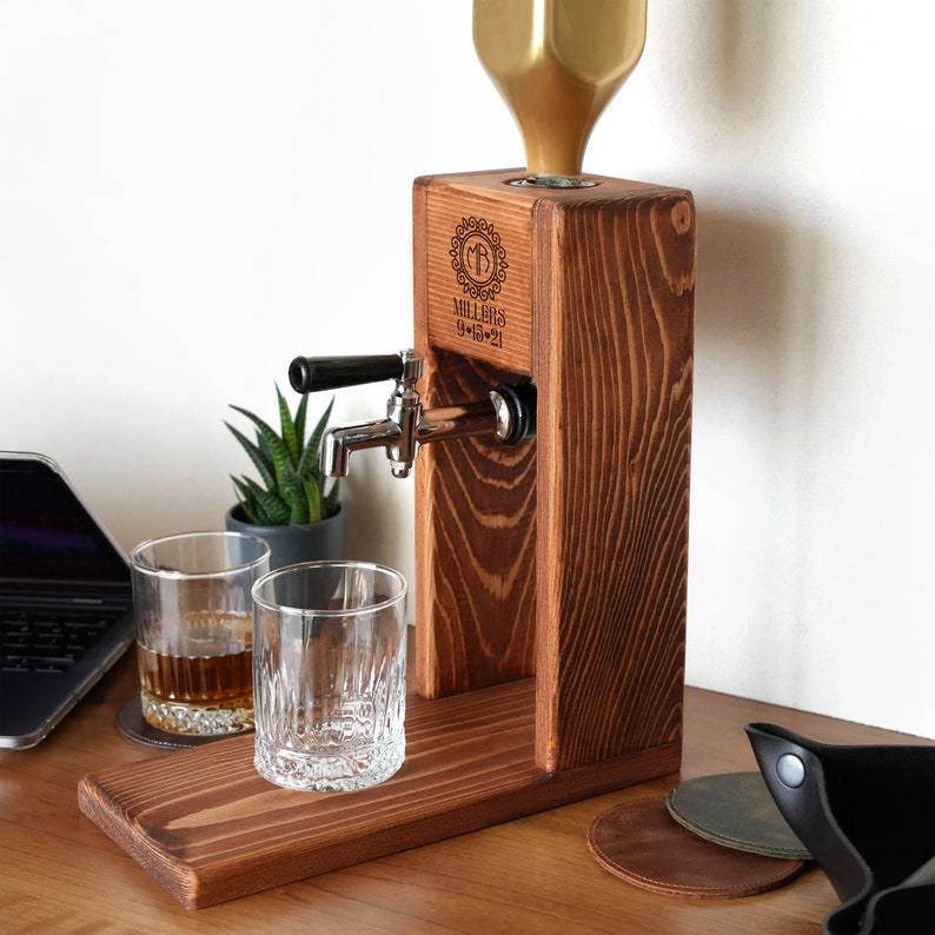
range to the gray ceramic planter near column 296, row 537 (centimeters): 128.9
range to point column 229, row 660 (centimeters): 117.9
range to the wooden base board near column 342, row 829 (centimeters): 104.4
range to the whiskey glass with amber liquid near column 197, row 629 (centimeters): 119.6
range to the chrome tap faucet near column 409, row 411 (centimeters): 109.2
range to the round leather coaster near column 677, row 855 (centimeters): 105.1
